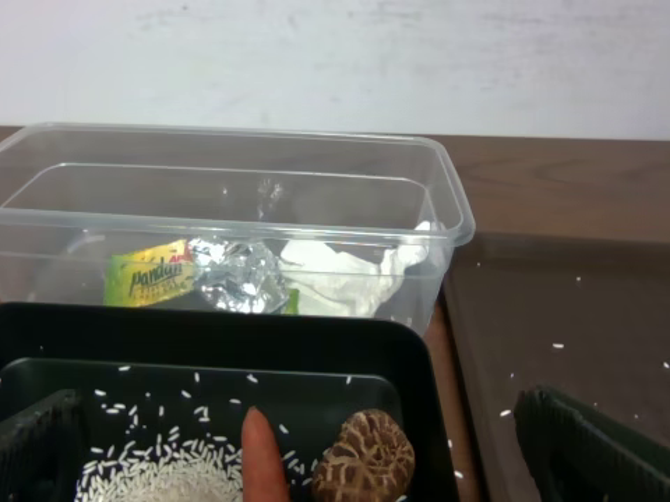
Between the spot at <349, 304> and the spot at <239, 448>, the one that comes first in depth is the spot at <239, 448>.
Of the spot at <196, 128> and the spot at <177, 267>, the one sitting further away is the spot at <196, 128>.
Looking through the camera, the spot at <346, 230> is about 9.5 inches away.
The spot at <362, 308> sits 11.1 inches from the camera.
Along the camera's viewing axis, the spot at <323, 392> is 10.7 inches out.
The estimated distance from the spot at <196, 128> to the spot at <177, 267> is 5.6 inches.
